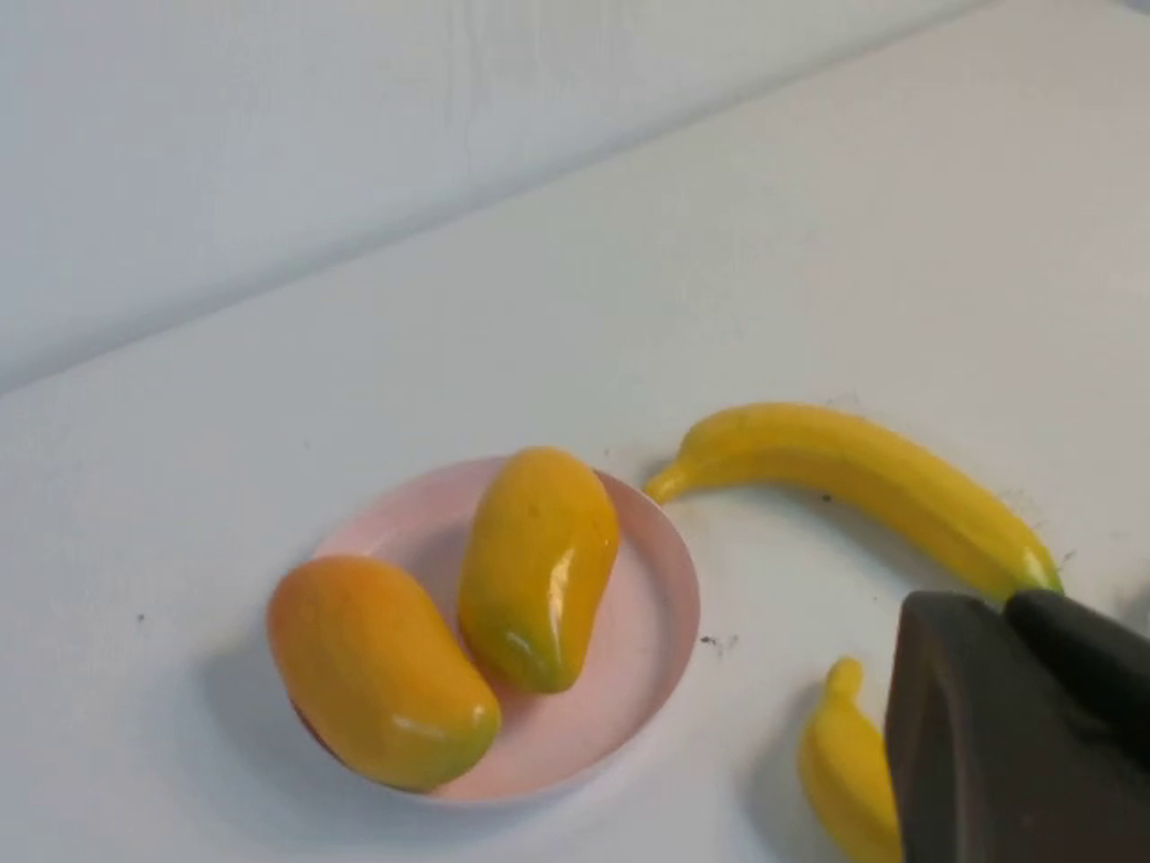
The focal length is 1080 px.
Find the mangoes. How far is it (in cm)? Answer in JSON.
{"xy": [376, 669], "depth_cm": 40.8}
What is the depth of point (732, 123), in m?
0.782
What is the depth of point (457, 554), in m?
0.520
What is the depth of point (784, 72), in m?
0.823
